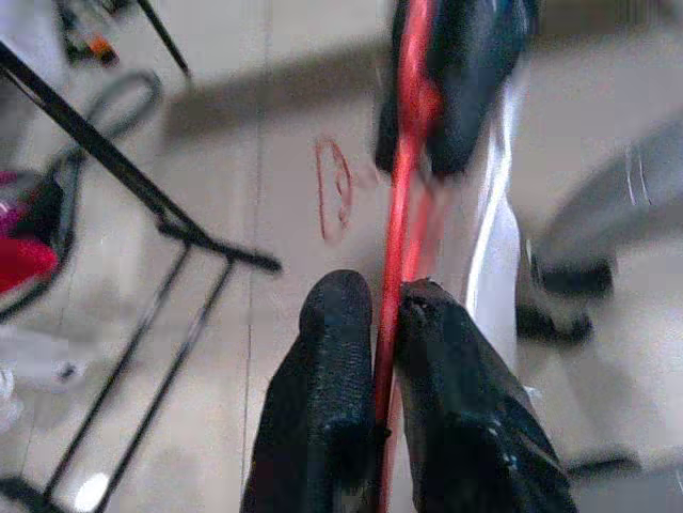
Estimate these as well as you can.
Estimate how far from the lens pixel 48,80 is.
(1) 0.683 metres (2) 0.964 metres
1

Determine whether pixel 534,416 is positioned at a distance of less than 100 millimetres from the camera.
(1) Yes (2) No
1

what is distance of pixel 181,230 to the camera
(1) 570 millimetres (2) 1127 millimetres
2

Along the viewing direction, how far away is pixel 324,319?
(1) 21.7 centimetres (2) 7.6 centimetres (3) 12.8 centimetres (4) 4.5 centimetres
2

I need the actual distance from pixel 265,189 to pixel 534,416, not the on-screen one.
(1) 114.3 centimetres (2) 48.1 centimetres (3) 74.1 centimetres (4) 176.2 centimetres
1

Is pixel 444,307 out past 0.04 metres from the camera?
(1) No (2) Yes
2

